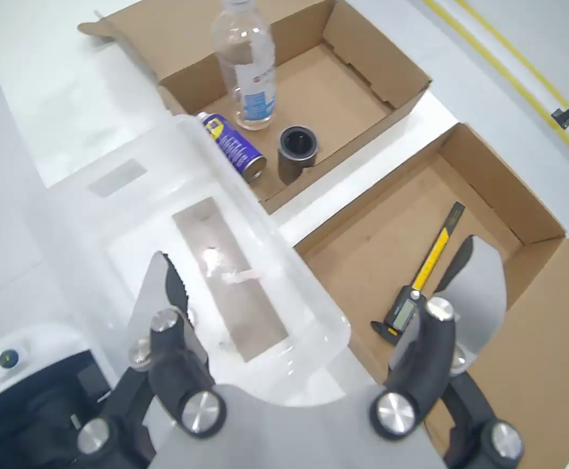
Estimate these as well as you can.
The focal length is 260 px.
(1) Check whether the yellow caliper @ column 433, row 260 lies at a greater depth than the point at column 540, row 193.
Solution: No.
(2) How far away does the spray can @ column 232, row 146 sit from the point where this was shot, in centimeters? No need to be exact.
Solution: 34 cm.
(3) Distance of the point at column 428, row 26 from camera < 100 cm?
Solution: No.
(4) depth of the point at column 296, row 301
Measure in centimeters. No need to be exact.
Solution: 33 cm.
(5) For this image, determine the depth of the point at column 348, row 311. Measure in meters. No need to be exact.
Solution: 0.33 m.
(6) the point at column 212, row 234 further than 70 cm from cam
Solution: No.
